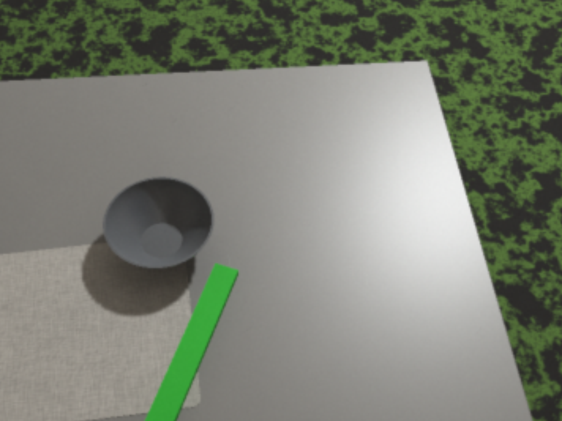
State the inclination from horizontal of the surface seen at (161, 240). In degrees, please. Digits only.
0

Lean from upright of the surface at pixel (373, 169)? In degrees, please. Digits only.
90

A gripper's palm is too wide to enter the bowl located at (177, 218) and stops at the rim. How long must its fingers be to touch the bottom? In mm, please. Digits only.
48

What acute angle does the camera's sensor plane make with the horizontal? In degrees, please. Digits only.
36

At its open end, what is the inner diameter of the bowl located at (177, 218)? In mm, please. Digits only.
141

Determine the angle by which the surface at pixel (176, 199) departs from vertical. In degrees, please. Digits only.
42

